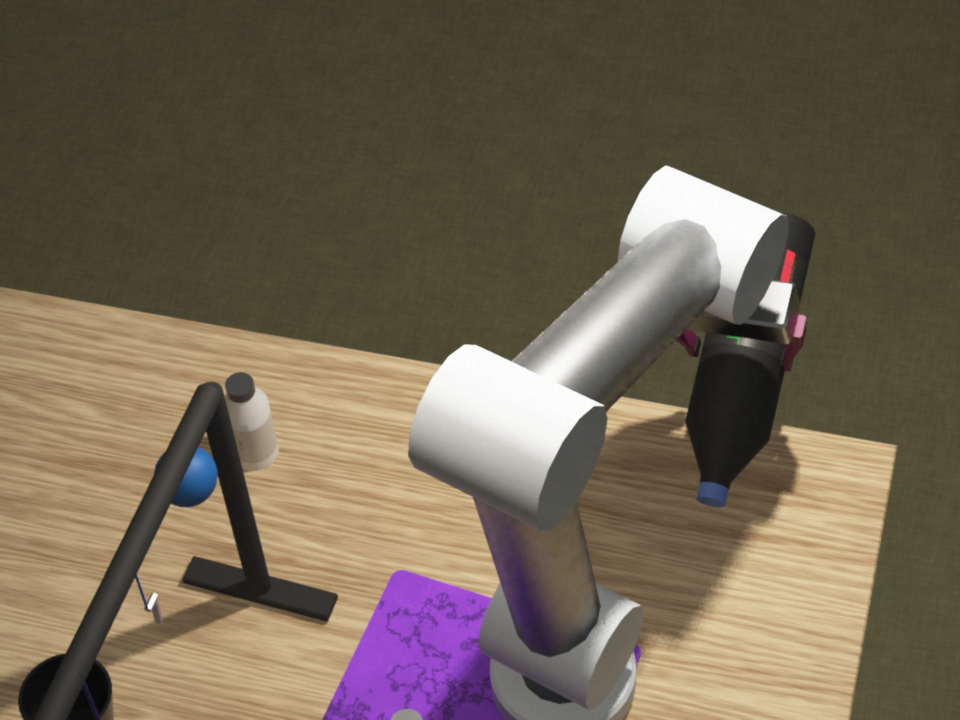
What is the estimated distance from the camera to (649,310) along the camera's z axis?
1.853 meters

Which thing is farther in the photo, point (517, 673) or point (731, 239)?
point (517, 673)

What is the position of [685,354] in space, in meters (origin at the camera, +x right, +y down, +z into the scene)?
(0.307, -0.008, 3.281)

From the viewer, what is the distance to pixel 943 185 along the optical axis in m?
3.451

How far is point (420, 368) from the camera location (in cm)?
242.2

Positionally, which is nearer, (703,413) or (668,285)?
(668,285)

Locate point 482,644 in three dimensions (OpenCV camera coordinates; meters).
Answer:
(0.002, 0.270, 2.084)

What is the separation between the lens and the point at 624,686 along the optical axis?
7.001 feet

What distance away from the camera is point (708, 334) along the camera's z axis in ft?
7.426

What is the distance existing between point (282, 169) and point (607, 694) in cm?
162.7

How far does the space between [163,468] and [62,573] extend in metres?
0.420

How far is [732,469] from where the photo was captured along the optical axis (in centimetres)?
221.6

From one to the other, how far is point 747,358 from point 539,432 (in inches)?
23.46

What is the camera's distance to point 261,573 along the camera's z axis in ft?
7.270

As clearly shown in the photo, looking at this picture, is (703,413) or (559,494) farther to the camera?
(703,413)

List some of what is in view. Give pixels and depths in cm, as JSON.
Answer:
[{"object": "bottle", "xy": [251, 422], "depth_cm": 228.3}]

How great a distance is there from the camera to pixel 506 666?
2.154 metres

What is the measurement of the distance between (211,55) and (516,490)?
2165 mm
